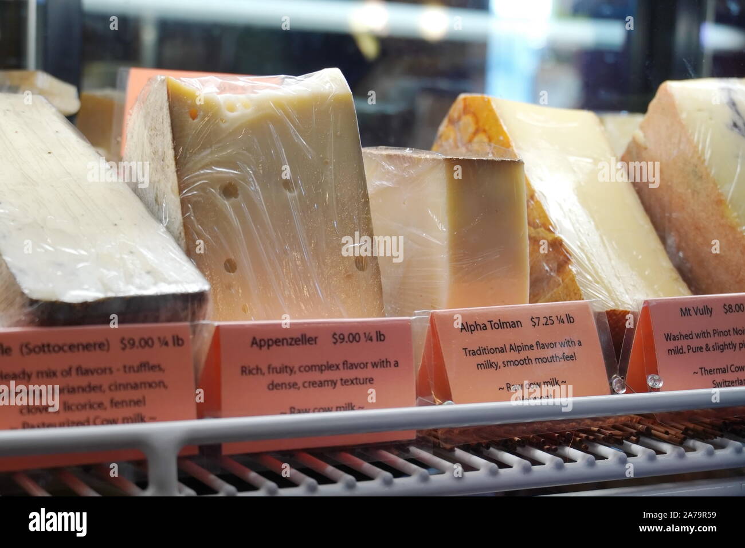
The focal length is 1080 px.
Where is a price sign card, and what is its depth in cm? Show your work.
Location: (309, 372)
Edges: (200, 383), (412, 367)
Apparent size = sqrt((412 - 200)^2 + (383 - 367)^2) = 213 px
Real size ≈ 8.6 cm
Depth = focal length * real size / apparent size = 1080 * 8.6 / 213 = 43.6 cm
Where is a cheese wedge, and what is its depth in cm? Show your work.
Location: (263, 191)
Edges: (169, 77), (355, 317)
Apparent size = sqrt((355 - 169)^2 + (317 - 77)^2) = 304 px
Real size ≈ 14.1 cm
Depth = focal length * real size / apparent size = 1080 * 14.1 / 304 = 50.1 cm
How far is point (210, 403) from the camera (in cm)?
43.3
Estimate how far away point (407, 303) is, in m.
0.55
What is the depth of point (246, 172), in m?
0.50
